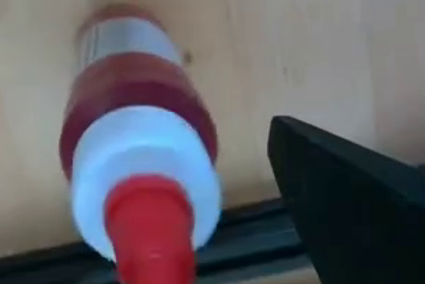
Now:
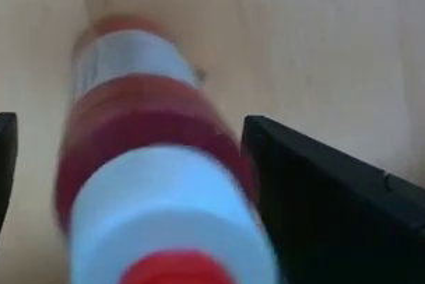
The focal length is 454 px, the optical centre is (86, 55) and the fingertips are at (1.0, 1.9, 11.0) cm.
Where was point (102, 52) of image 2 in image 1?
[102, 36]
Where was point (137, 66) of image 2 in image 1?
[130, 48]
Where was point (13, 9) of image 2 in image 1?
out of view
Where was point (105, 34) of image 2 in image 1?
[105, 20]
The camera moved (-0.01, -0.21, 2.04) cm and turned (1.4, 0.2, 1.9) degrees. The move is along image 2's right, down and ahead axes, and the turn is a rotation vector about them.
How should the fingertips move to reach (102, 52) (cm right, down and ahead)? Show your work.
Same point in image 1: (102, 36)
Lens distortion: small
With the camera's turn undone = (102, 36) rotated by (-1.4, -0.2, -1.9) degrees = (100, 47)
Parallax in y = 47 - 52 = -5 px, too small to triangulate
Depth by eye ≈ 11.8 cm
Right of the camera = (x - centre x) * depth / focal length = (102 - 86) * 11.8 / 454 = 0.4 cm
Down from the camera = (y - centre y) * depth / focal length = (52 - 55) * 11.8 / 454 = -0.1 cm
Offset = (right, down, depth) - fingertips = (0.4, -0.1, 11.8) - (1.0, 1.9, 11.0) = (-0.6, -2.0, 0.8) cm
Is that point where the fingertips would close? maybe
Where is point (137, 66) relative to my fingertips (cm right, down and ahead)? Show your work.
Same point in image 1: (130, 48)
Lens distortion: small
With the camera's turn undone = (130, 48) rotated by (-1.4, -0.2, -1.9) degrees = (128, 58)
Parallax in x = 128 - 137 = -9 px, too small to triangulate
Depth by eye ≈ 9.8 cm
Right of the camera = (x - centre x) * depth / focal length = (137 - 86) * 9.8 / 454 = 1.1 cm
Down from the camera = (y - centre y) * depth / focal length = (66 - 55) * 9.8 / 454 = 0.2 cm
Offset = (right, down, depth) - fingertips = (1.1, 0.2, 9.8) - (1.0, 1.9, 11.0) = (0.1, -1.7, -1.2) cm
Is that point where the fingertips would close? no
